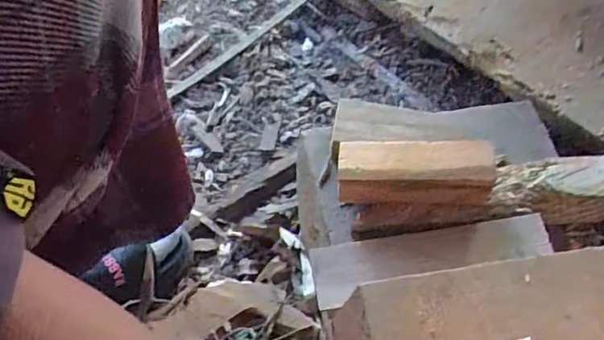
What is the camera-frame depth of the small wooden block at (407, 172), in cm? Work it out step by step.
Edge pixels: (337, 172), (496, 172)
Actual size parallel to the image plane ≈ 13.0 cm
Size in pixels = 496 − 337 = 159 px
Focal length ≈ 560 px
Distance from the camera = focal length × actual size / size in pixels = 560 × 13.0 / 159 = 45.8 cm
